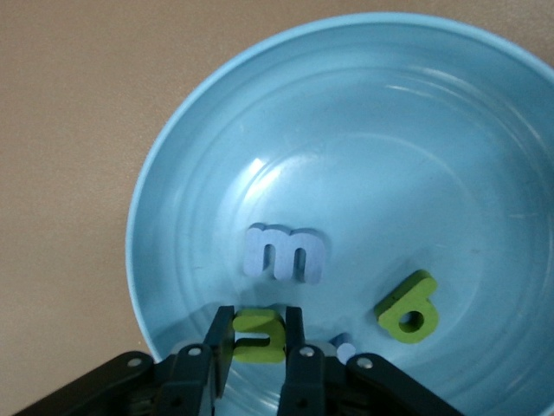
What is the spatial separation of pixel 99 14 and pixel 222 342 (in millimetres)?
152

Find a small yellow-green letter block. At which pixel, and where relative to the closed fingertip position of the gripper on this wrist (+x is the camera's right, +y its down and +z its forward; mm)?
(276, 334), offset (9, -7, -14)

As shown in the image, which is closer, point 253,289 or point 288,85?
point 288,85

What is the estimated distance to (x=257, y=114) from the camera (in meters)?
0.143

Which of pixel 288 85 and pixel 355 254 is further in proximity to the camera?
pixel 355 254

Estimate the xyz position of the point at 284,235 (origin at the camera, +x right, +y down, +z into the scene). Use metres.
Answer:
(0.002, 0.011, 0.151)

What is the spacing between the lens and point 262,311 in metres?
0.155

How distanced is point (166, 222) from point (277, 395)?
0.107 m

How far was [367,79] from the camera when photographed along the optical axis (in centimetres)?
13.5

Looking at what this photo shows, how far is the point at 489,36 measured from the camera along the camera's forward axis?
0.110 m

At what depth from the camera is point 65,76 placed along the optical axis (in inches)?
6.12

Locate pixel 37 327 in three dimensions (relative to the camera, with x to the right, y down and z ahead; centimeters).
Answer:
(-13.8, 6.6, 18.9)

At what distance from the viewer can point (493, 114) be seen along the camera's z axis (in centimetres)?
13.2

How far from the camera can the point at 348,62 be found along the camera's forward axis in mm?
130

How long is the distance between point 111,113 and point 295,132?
88 millimetres

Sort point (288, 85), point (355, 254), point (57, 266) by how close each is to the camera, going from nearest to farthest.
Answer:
point (288, 85) → point (355, 254) → point (57, 266)

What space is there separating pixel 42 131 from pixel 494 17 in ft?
0.683

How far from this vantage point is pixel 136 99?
0.509 feet
